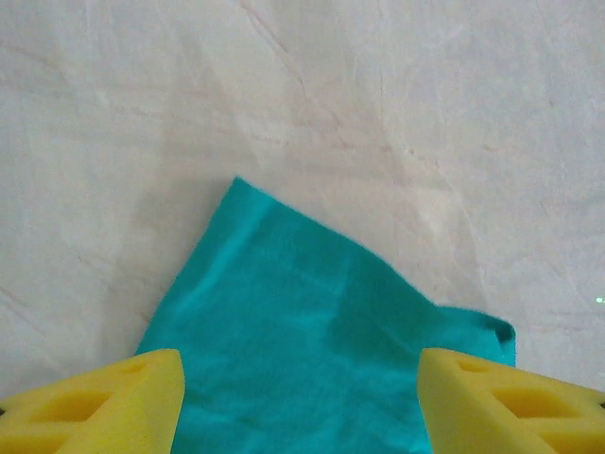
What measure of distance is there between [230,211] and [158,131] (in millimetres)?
32

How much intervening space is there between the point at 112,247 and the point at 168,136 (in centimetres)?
3.7

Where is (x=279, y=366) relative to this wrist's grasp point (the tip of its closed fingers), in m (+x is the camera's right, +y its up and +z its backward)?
(-0.007, -0.010, -0.028)

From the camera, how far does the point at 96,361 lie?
11.0cm

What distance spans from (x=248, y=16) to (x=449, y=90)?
76mm

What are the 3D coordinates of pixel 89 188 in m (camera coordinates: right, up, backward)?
(-0.060, 0.012, -0.107)

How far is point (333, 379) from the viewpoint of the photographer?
125 mm

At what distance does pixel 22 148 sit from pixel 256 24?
78mm

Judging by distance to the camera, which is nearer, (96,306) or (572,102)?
(96,306)

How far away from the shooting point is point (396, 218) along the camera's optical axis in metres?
0.133

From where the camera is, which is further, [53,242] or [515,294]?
[515,294]

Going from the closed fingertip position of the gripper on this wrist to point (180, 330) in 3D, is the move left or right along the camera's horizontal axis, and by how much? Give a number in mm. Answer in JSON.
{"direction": "left", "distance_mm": 37}

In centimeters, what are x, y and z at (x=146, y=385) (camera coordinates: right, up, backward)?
(-3.0, -3.1, -7.4)

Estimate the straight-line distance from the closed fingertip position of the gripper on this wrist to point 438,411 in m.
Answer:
0.033

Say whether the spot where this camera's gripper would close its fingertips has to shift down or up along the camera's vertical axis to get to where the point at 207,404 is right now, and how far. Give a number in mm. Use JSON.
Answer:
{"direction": "down", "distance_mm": 20}

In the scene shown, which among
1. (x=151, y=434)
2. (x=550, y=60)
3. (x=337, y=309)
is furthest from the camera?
(x=550, y=60)

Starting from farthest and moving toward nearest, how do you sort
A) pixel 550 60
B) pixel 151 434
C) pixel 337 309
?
pixel 550 60
pixel 337 309
pixel 151 434

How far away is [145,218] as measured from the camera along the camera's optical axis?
0.111m

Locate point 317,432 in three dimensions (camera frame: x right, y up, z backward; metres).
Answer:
(0.007, -0.069, -0.124)

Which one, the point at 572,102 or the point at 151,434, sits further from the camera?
the point at 572,102

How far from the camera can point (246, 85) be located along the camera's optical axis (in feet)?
0.385

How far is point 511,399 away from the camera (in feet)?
0.236

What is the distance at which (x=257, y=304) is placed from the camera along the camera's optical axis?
119 mm

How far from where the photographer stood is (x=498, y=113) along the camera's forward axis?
14.3 cm

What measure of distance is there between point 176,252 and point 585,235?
0.545 feet

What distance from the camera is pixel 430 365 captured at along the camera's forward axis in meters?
0.087

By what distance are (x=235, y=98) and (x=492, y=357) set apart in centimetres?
13.3
